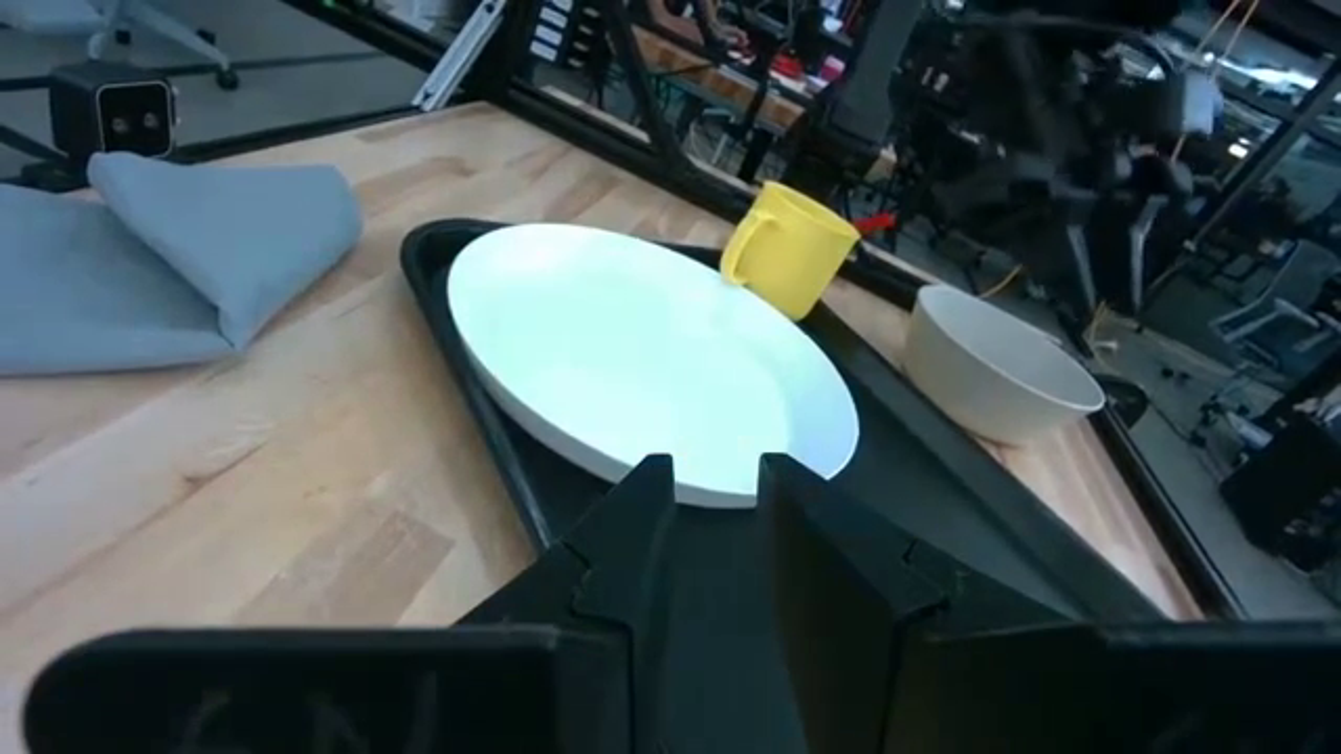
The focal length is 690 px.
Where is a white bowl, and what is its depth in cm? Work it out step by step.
Position in the image: (975, 380)
Edges: (907, 328), (1075, 418)
Size in the image = sqrt((1075 - 907)^2 + (418 - 328)^2) = 191 px
True size ≈ 14.1 cm
Depth = focal length * true size / size in the image = 690 * 14.1 / 191 = 50.9 cm
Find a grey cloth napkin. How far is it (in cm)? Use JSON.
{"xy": [147, 281], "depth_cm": 29.8}
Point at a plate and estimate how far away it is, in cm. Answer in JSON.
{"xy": [640, 363], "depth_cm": 42.6}
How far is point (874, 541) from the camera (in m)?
0.074
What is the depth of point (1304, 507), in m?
2.560
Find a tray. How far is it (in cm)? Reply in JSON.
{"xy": [925, 474], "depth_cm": 46.6}
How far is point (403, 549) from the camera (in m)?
0.263
